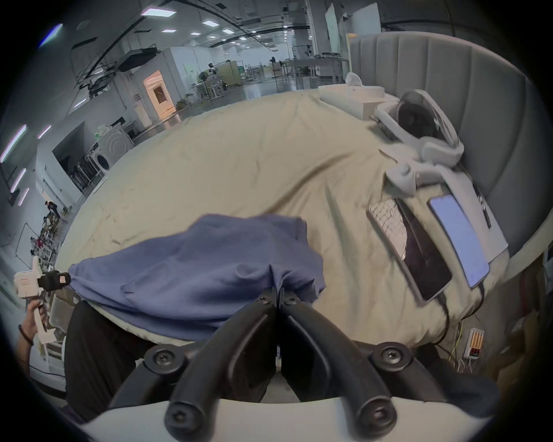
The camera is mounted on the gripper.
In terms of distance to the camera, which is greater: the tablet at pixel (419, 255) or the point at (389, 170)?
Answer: the point at (389, 170)
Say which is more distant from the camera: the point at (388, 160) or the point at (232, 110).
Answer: the point at (232, 110)
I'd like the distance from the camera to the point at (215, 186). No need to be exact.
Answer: 30 cm
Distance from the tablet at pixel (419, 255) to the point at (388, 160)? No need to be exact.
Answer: 21 cm
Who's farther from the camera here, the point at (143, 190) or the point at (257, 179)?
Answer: the point at (143, 190)
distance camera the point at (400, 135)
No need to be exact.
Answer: 28 cm
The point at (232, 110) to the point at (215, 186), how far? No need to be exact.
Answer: 62 cm
